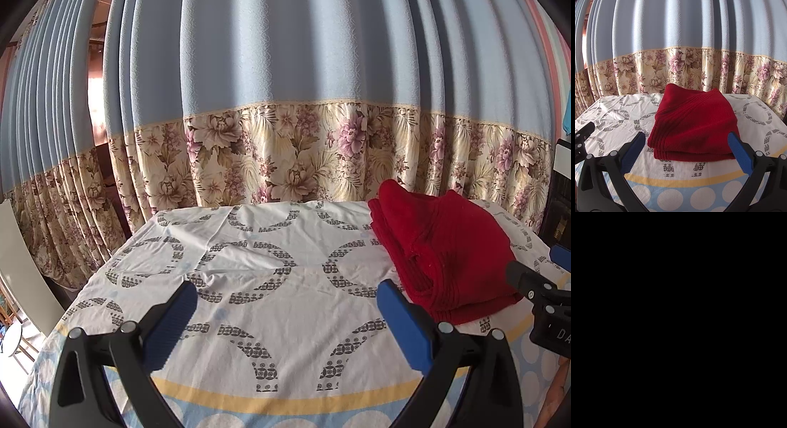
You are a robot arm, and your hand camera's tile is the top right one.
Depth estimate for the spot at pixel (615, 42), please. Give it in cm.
Around 51.2 centimetres.
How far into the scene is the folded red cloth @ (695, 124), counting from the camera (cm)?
22.7 centimetres or so.
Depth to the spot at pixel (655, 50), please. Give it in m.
0.579 metres from the camera.
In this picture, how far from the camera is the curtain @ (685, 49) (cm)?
The depth is 53.7 centimetres.
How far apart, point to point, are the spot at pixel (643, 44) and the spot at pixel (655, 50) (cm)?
Looks like 9.8 centimetres.
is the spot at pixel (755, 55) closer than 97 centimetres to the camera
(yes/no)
Yes
